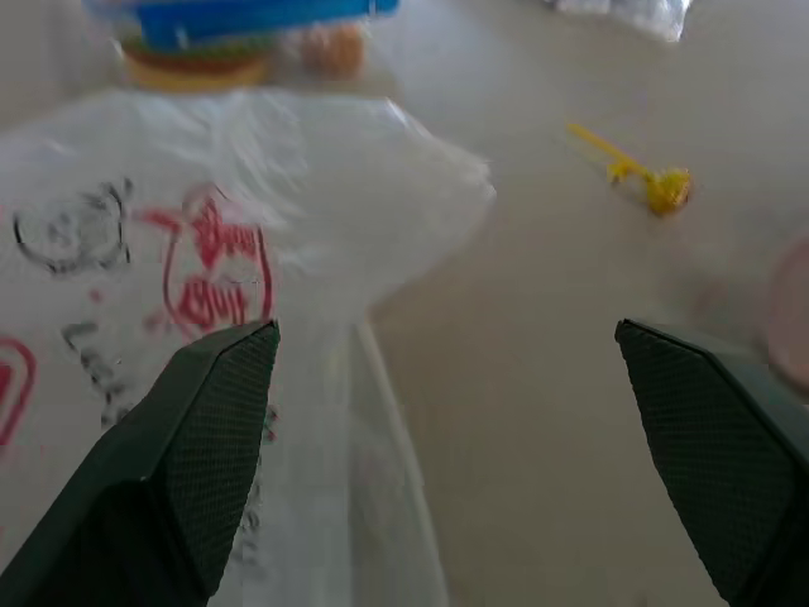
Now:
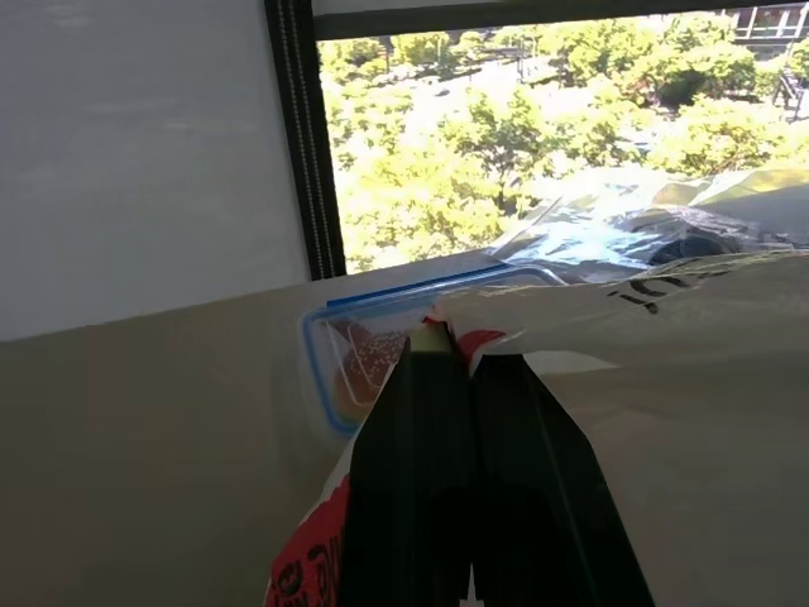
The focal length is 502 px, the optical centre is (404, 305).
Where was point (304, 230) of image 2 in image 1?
out of view
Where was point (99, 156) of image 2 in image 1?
out of view
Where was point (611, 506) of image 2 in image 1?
on the gripper
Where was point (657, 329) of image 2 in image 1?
moved
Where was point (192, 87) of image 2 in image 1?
out of view
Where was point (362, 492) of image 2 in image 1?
on the gripper
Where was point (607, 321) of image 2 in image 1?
moved
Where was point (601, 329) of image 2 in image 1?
moved
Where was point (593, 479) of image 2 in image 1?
on the gripper
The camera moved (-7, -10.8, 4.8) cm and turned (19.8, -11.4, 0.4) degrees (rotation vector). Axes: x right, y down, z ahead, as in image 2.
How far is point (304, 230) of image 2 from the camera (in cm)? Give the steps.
Match in image 1: out of view, so can't triangulate
Depth by eye ≈ 68.4 cm
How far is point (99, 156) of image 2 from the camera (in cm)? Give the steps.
Match in image 1: out of view, so can't triangulate
Depth by eye ≈ 58.3 cm
